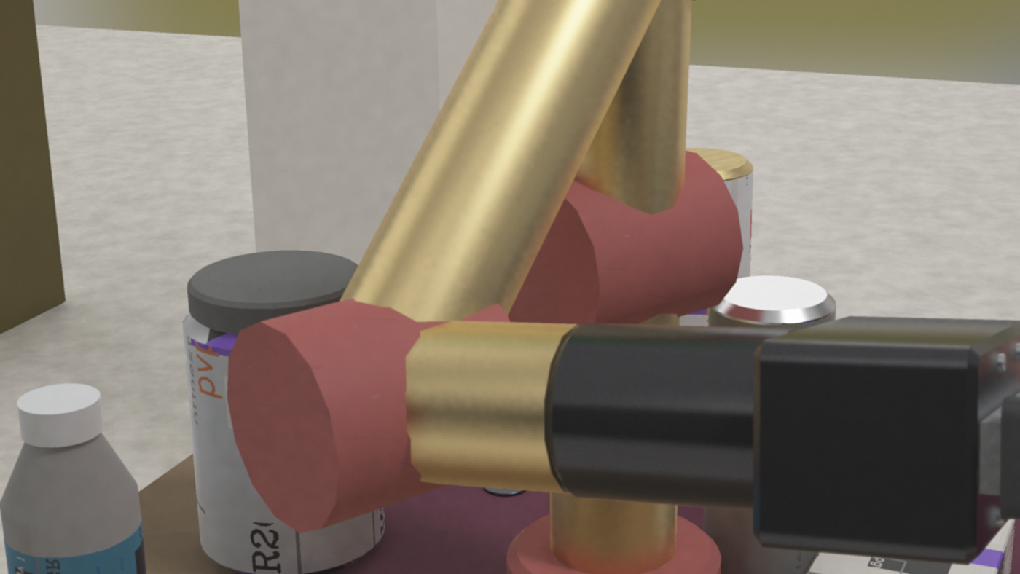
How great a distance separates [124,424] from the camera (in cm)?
269.9

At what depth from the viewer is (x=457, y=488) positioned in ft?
2.738

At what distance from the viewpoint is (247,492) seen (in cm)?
72.9

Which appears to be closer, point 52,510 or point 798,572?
point 52,510

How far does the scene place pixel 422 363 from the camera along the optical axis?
51.1 cm

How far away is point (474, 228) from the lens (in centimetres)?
53.9

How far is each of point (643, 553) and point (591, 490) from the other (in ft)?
0.606

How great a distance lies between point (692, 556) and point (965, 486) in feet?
0.931

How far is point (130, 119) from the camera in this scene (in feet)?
15.804

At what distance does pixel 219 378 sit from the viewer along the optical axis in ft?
2.349

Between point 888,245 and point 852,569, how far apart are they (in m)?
2.939

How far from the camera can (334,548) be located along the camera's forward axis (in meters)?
0.743

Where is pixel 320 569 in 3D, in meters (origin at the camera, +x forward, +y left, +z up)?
(0.743, 0.085, -0.126)

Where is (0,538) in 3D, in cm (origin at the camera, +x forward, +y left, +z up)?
(232.3, 71.0, -35.1)

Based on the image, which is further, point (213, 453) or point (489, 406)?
point (213, 453)

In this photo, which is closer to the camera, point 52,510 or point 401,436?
point 401,436

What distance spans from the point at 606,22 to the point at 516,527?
303 millimetres

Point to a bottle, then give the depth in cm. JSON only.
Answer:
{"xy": [69, 491], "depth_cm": 60.8}
